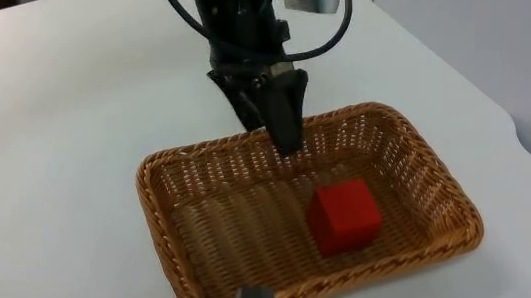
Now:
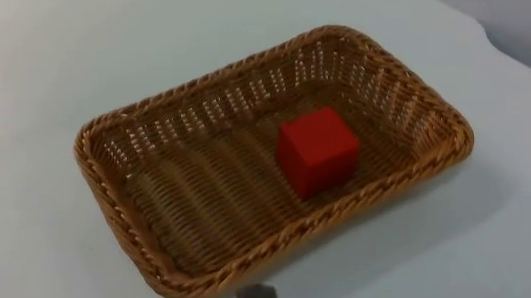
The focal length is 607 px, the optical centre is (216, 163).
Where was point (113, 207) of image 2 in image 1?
[162, 236]
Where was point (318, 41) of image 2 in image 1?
[362, 115]
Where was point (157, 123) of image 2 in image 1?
[209, 164]
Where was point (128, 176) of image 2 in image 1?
[175, 205]
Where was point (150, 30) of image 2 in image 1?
hidden
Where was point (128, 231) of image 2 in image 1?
[172, 260]
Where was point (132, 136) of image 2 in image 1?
[185, 172]
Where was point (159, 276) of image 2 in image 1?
out of view
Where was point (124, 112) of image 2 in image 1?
[183, 151]
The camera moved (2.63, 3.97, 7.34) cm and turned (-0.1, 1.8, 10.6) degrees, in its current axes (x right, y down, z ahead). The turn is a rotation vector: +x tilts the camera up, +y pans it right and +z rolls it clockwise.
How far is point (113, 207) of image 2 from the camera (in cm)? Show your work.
In image 1: (162, 236)
Lens distortion: small
With the camera's turn undone = (162, 236) rotated by (0.1, -1.8, -10.6) degrees = (157, 246)
Parallax in x = 157 - 113 = 44 px
Pixels from centre = 157 - 216 = -59 px
Depth = (focal length * move right - pixels from centre * move ahead) / parallax = (607 * 2.63 - (-59) * 7.34) / 44 = (1596.41 - (-433.06)) / 44 = 2029.47 / 44 = 46.1 cm
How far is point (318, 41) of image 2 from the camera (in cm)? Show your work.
In image 1: (362, 115)
Lens distortion: small
With the camera's turn undone = (362, 115) rotated by (0.1, -1.8, -10.6) degrees = (331, 90)
Parallax in y = 90 - 41 = 49 px
Pixels from centre = 90 - 163 = -73 px
Depth = (focal length * move down - pixels from centre * move ahead) / parallax = (607 * 3.97 - (-73) * 7.34) / 49 = (2409.79 - (-535.82)) / 49 = 2945.61 / 49 = 60.1 cm
